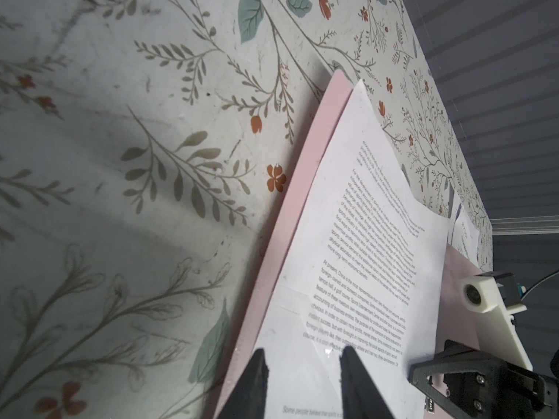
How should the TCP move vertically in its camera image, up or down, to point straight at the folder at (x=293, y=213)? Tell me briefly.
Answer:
Up in the wrist-cam view.
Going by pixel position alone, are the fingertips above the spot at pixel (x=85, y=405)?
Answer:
Yes.
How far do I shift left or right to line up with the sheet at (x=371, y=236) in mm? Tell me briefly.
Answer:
Estimate: 61 millimeters right.
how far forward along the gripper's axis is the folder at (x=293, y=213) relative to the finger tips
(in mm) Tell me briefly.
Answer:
Close to 80 millimeters.
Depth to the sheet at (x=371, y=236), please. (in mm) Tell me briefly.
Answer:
It's about 214 millimeters away.
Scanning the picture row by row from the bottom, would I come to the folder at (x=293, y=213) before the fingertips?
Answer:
No.
